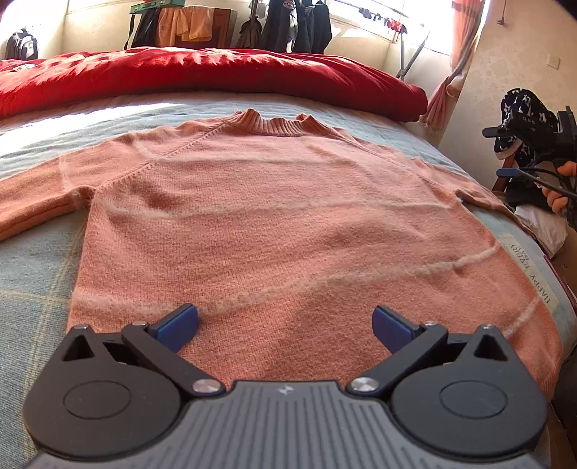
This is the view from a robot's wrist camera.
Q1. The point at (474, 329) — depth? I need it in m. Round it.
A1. 0.17 m

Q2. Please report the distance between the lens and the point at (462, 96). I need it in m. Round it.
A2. 1.35 m

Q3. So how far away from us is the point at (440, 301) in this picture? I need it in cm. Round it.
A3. 19 cm

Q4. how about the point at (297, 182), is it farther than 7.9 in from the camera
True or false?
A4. true

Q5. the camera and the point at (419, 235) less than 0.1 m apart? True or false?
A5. false

